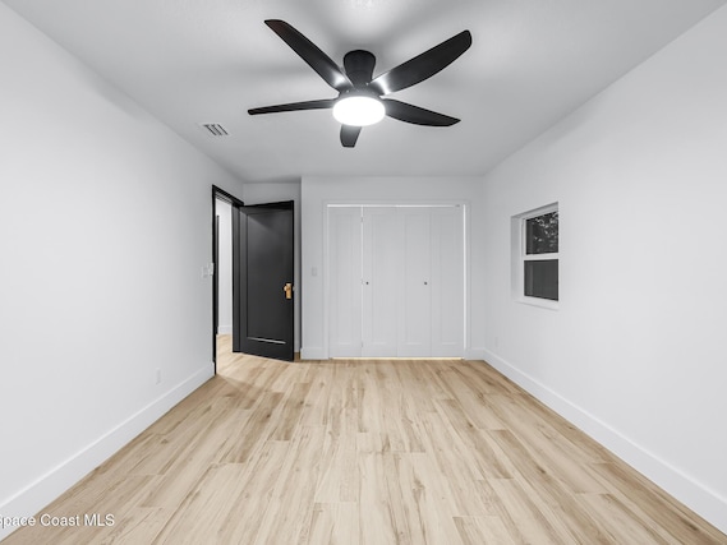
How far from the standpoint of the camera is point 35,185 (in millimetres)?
1648

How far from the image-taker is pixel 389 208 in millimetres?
4631

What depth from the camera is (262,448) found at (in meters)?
2.26

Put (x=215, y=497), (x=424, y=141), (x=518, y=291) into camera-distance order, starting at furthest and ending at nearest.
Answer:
(x=518, y=291) → (x=424, y=141) → (x=215, y=497)

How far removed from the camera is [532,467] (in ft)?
6.89

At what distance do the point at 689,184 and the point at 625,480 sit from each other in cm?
164

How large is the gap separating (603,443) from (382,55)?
2830mm

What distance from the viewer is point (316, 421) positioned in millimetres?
2694

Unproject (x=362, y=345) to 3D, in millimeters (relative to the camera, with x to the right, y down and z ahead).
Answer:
(-27, 978, 4639)

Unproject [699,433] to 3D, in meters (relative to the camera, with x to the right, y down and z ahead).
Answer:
(1.65, 0.79, 1.77)

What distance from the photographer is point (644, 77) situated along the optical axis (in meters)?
2.08

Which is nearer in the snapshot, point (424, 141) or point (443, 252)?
point (424, 141)

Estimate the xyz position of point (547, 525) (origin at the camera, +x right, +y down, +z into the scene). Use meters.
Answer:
(0.84, 1.17, 1.63)

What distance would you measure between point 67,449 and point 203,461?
2.35ft

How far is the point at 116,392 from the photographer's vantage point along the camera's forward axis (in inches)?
87.8

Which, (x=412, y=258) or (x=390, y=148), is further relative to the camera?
(x=412, y=258)

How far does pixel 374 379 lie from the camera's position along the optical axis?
3.78m

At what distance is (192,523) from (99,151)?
215 centimetres

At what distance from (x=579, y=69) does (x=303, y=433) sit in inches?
118

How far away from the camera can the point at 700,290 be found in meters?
1.78

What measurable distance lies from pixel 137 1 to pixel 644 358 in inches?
127

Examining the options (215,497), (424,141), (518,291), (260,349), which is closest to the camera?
(215,497)

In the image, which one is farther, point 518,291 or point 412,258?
point 412,258
